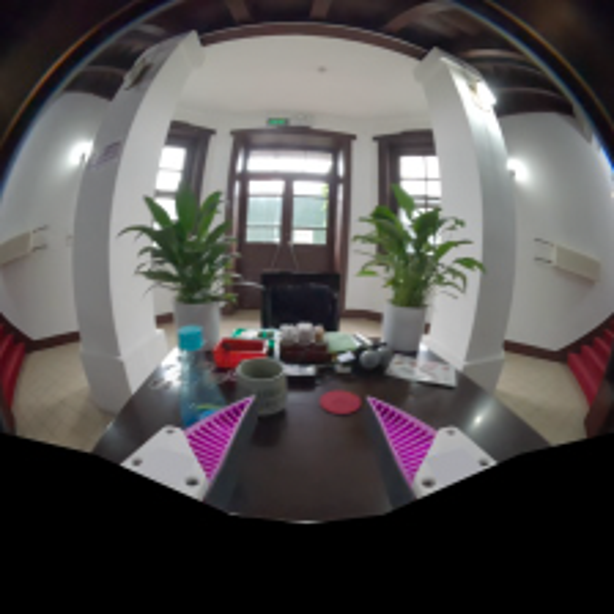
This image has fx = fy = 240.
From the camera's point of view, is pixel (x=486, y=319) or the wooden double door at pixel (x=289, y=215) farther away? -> It's the wooden double door at pixel (x=289, y=215).
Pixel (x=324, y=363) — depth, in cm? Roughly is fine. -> It's 65 cm away.
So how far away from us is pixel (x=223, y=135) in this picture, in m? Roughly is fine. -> Roughly 3.34 m.
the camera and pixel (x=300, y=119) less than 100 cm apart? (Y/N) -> N
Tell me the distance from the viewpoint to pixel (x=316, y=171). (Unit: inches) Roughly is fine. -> Depth: 156 in.
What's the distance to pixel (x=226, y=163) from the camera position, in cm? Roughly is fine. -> 352 cm from the camera.
